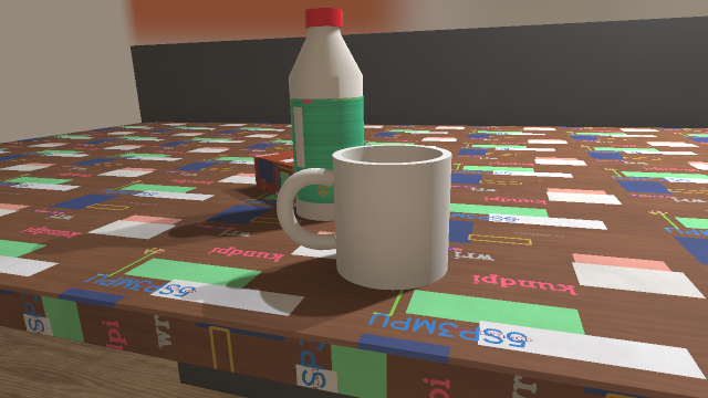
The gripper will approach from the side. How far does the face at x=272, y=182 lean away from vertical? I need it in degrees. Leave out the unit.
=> 0
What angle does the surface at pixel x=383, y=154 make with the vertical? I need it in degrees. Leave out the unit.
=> 0
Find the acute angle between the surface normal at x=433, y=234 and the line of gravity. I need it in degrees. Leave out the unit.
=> 90
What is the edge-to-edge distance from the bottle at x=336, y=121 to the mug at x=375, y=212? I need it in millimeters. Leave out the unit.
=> 64
